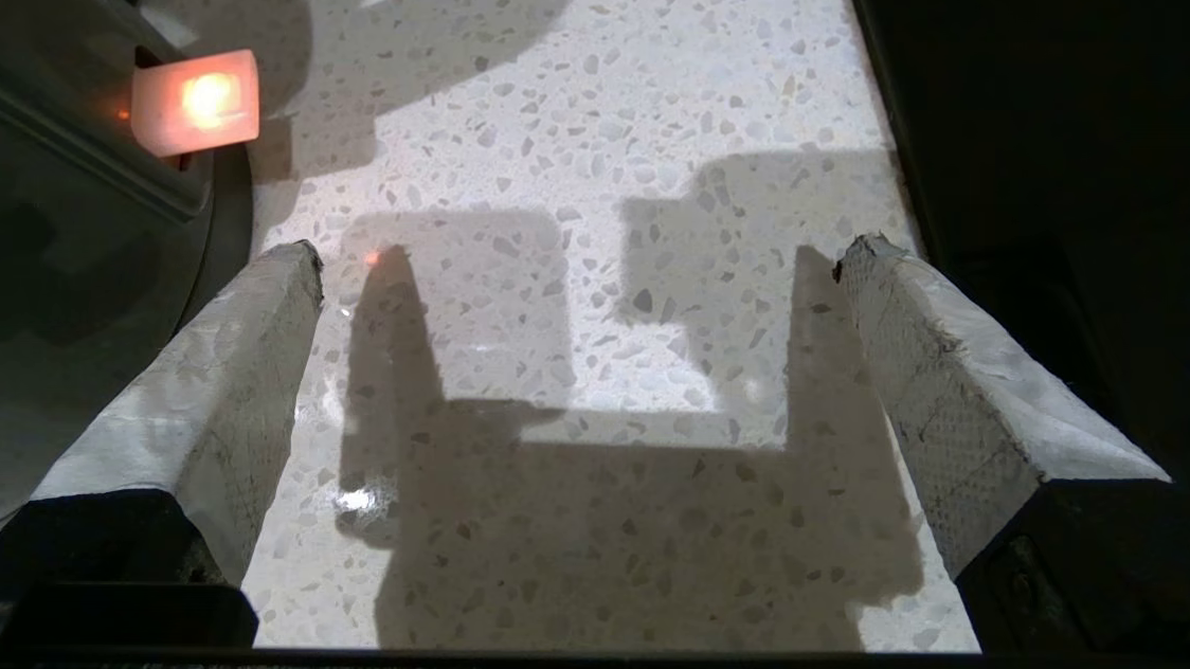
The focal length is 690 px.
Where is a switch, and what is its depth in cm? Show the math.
Pixel: (195, 103)
Endpoints: (130, 113), (260, 96)
Span in pixels = √((260 - 130)² + (113 - 96)²) = 131 px
Real span ≈ 2.3 cm
Distance = focal length × real span / span in pixels = 690 × 2.3 / 131 = 12.1 cm
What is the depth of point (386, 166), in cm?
16.0
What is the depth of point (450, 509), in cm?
13.5
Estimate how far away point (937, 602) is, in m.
0.117
